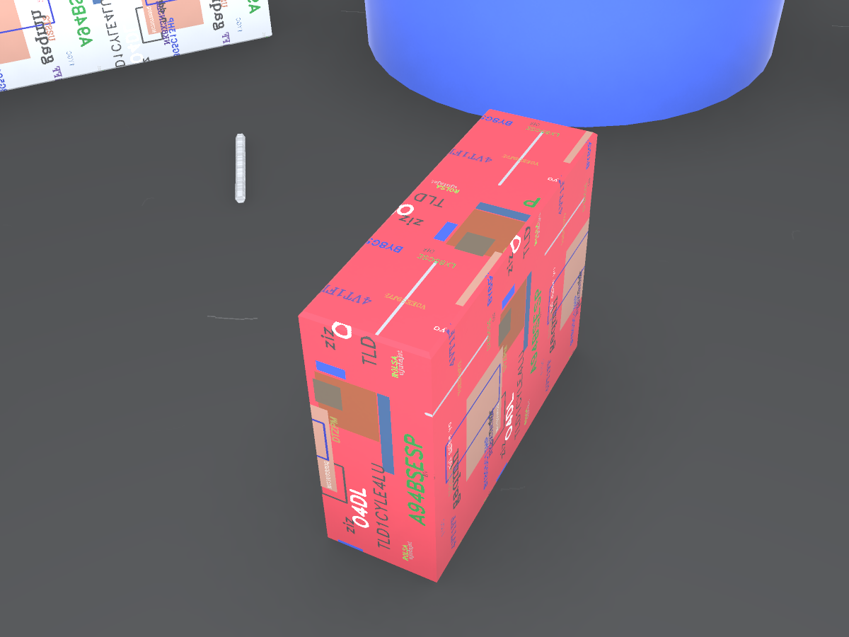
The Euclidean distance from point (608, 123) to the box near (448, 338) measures 20.4 cm.
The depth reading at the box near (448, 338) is 18.3 cm.
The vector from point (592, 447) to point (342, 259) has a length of 10.1 cm.
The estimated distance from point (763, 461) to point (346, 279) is 11.5 cm.
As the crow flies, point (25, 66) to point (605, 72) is 21.8 cm.
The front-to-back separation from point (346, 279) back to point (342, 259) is 11.5 cm.
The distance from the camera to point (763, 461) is 24.5 cm.
